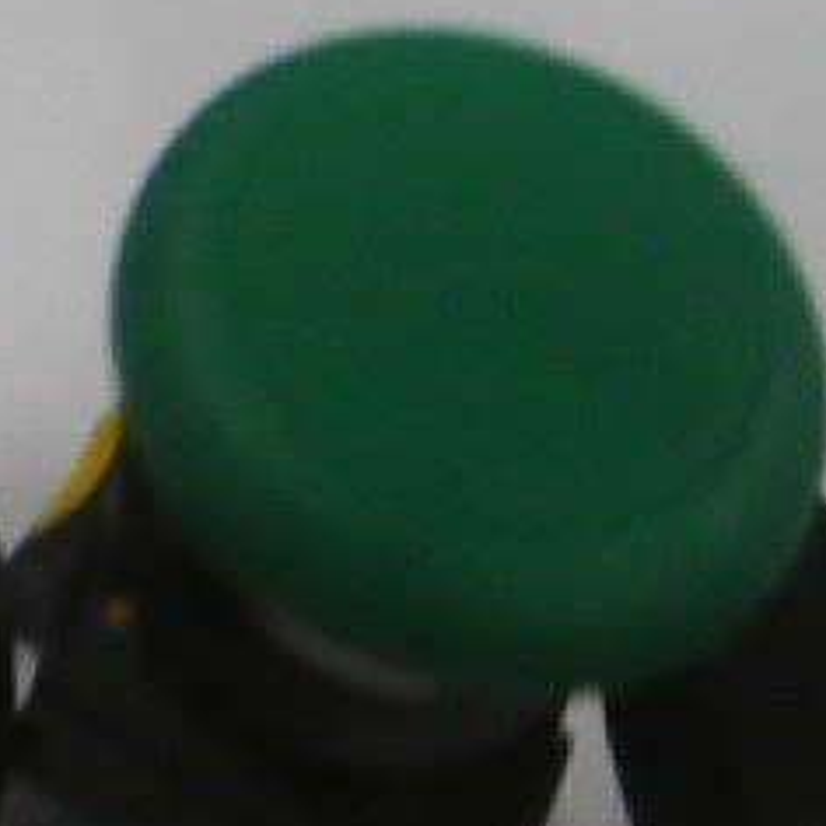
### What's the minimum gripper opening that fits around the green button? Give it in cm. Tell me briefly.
About 3.5 cm.

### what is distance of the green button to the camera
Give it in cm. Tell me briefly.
Looks like 8.2 cm.

